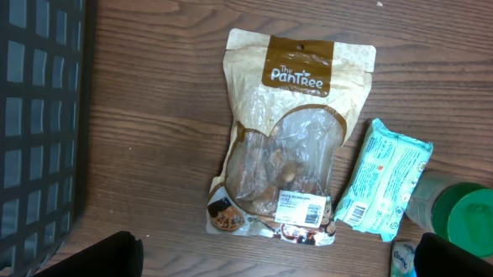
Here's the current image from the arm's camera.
Q1. How far must the end effector move forward until its tips are level with the jar at column 464, row 211?
A1. 12 centimeters

Q2. Would you say the snack pouch at column 299, row 81 is less than 37 centimeters from the gripper's fingertips? (Y/N)
A2. Y

Q3. Is the jar at column 464, row 211 rightward of where the gripper currently is? (Y/N)
A3. Y

